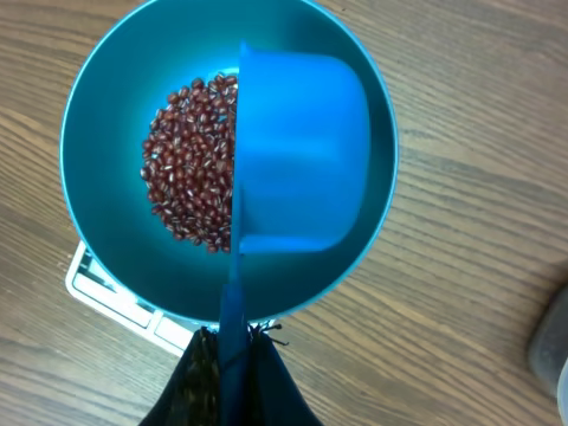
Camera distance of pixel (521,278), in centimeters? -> Looking through the camera, pixel (521,278) is about 29.2cm away.
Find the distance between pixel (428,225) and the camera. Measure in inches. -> The z-distance from the camera to pixel (428,225) is 11.4in.
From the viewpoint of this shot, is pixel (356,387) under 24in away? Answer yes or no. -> yes
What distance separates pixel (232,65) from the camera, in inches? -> The estimated depth of pixel (232,65) from the camera is 9.2in.
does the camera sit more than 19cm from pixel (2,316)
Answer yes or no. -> yes
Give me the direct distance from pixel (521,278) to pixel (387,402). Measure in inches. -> The estimated distance from pixel (387,402) to pixel (521,278) is 5.2in.
